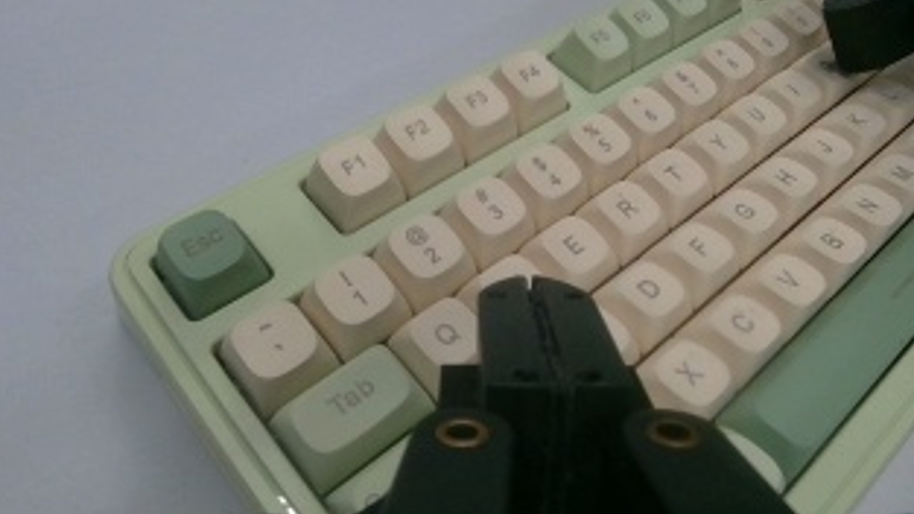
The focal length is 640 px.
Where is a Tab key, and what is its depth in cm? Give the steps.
Location: (351, 407)
Endpoints: (294, 460), (406, 371)
Size in pixels = √((406 − 294)² + (460 − 371)²) = 143 px
Real size ≈ 2.6 cm
Distance from the camera = focal length × real size ÷ size in pixels = 640 × 2.6 ÷ 143 = 11.6 cm
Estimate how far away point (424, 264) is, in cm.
13.6
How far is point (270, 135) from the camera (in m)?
0.21
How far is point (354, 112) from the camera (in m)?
0.21
